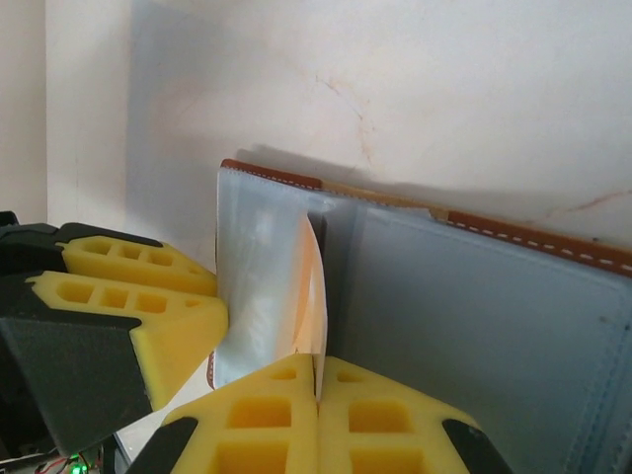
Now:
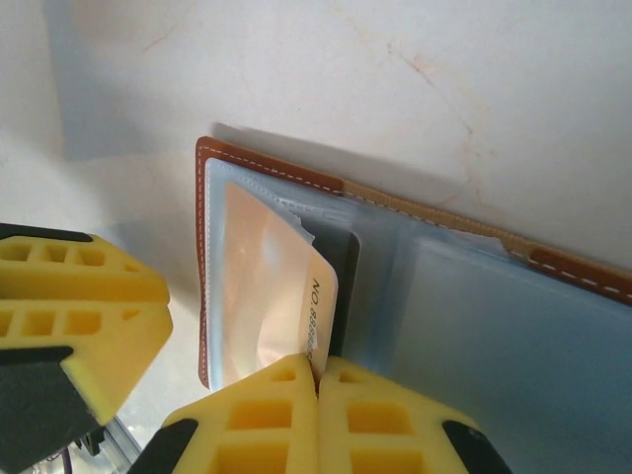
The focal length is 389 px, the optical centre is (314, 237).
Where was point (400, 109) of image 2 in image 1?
[324, 114]
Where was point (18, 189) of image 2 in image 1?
hidden
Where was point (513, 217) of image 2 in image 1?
[389, 169]
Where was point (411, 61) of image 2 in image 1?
[328, 83]
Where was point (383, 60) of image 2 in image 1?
[314, 86]
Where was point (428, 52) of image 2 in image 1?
[336, 75]
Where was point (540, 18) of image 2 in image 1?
[387, 43]
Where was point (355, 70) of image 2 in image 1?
[299, 96]
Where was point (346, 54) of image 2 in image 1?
[294, 88]
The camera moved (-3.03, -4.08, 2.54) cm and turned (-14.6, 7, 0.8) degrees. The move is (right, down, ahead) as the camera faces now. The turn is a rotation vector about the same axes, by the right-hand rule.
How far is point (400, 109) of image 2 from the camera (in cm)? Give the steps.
Same point in image 1: (324, 114)
Lens distortion: small
Without the rotation = (324, 114) rotated by (14.6, -7, -0.8) degrees = (272, -8)
Disparity in x = 272 − 400 = -128 px
Pixels from centre = 272 − 314 = -42 px
Depth = (focal length × move right − pixels from centre × move ahead) ÷ disparity = (389 × (-3.03) − (-42) × 2.54) ÷ (-128) = (-1178.67 − (-106.68)) ÷ (-128) = -1071.99 ÷ (-128) = 8.4 cm
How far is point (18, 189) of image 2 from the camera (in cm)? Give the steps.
Same point in image 1: hidden, so can't triangulate
Depth by eye ≈ 33.5 cm
